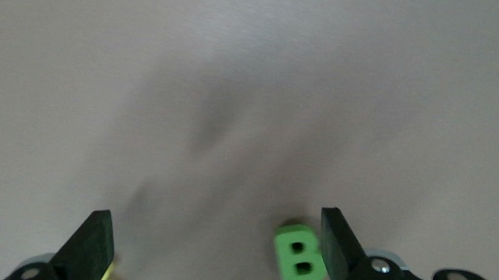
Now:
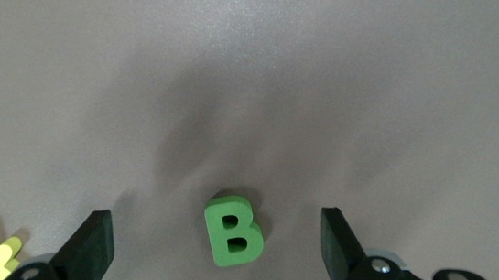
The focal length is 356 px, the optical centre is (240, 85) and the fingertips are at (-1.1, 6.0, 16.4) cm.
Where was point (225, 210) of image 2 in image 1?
[293, 238]
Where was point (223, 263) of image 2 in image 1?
out of view
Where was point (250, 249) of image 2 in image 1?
[315, 272]
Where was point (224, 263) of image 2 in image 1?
out of view
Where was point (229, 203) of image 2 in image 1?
[296, 232]
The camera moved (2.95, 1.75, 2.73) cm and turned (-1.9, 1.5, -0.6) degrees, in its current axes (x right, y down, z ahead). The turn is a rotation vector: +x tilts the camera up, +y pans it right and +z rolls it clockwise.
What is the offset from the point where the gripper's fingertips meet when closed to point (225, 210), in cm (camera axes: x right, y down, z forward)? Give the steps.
Match in image 1: (293, 238)
Lens distortion: small
Corrected for the turn = (293, 238) rotated by (1.9, -1.5, 0.6) degrees = (281, 224)
Parallax in x = 281 - 225 = 56 px
Pixels from centre = 281 - 240 = 41 px
Depth = (focal length · move right - pixels from centre · move ahead) / parallax = (356 · 2.95 - 41 · 2.73) / 56 = (1050.2 - 111.93) / 56 = 938.27 / 56 = 16.8 cm
Right of the camera = (x - centre x) · depth / focal length = (225 - 240) · 16.8 / 356 = -0.7 cm
Down from the camera = (y - centre y) · depth / focal length = (210 - 85) · 16.8 / 356 = 5.9 cm
From the fingertips = (right, down, depth) - fingertips = (-0.7, 5.9, 16.8) - (-1.1, 6.0, 16.4) = (0.4, -0.1, 0.4) cm
Between the fingers? yes
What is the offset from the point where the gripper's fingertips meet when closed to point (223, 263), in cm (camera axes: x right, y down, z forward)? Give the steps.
Match in image 1: out of view, so can't triangulate
Depth ≈ 16.6 cm
Right of the camera = (x - centre x) · depth / focal length = (223 - 240) · 16.6 / 356 = -0.8 cm
Down from the camera = (y - centre y) · depth / focal length = (263 - 85) · 16.6 / 356 = 8.3 cm
From the fingertips = (right, down, depth) - fingertips = (-0.8, 8.3, 16.6) - (-1.1, 6.0, 16.4) = (0.3, 2.3, 0.2) cm
Between the fingers? no
